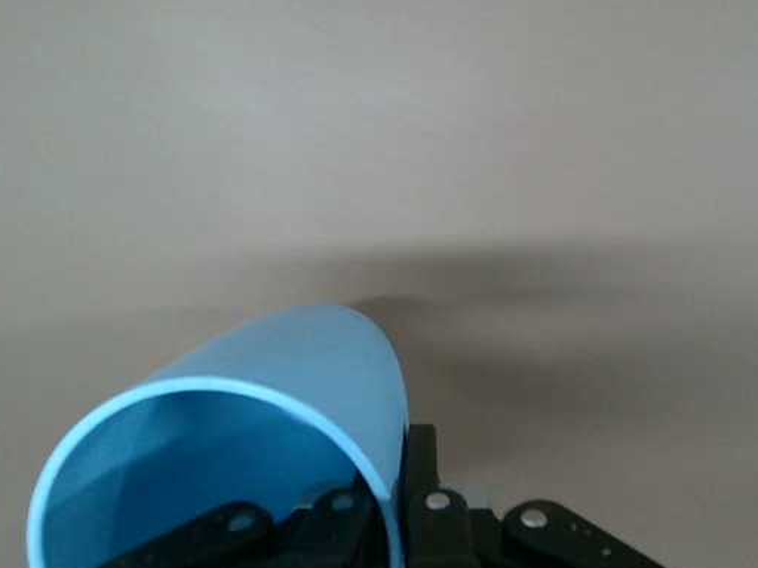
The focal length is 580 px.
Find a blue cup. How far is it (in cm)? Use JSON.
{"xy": [266, 418], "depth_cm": 21.3}
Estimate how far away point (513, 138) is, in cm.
27.6
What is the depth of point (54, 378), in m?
0.274
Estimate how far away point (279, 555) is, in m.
0.103
